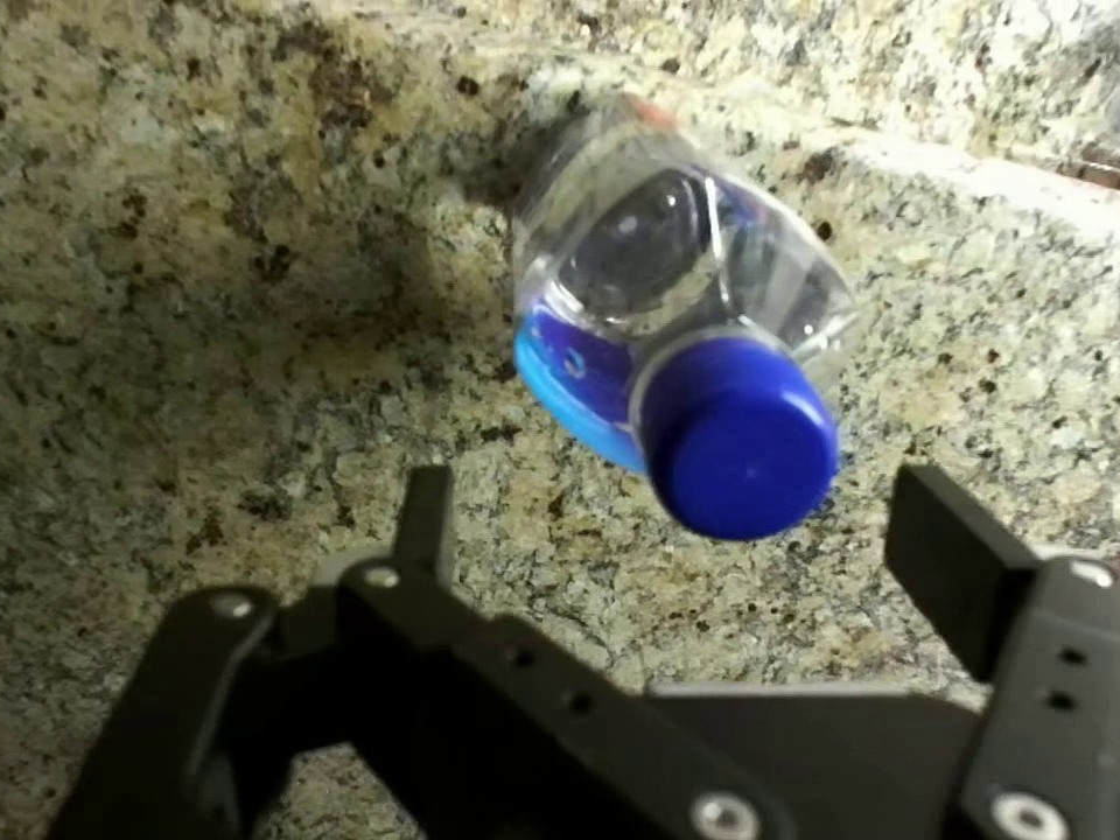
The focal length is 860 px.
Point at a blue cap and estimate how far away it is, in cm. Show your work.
Position in the image: (739, 435)
Edges: (683, 350), (785, 528)
Apparent size = sqrt((785 - 683)^2 + (528 - 350)^2) = 205 px
True size ≈ 3.3 cm
Distance from the camera = focal length * true size / apparent size = 860 * 3.3 / 205 = 13.8 cm
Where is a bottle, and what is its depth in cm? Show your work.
Position in the image: (681, 299)
Edges: (587, 444), (783, 207)
Apparent size = sqrt((783 - 587)^2 + (444 - 207)^2) = 308 px
True size ≈ 6.5 cm
Distance from the camera = focal length * true size / apparent size = 860 * 6.5 / 308 = 18.1 cm
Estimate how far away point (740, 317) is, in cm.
15.7
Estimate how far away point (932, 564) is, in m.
0.149
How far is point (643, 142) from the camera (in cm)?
19.8
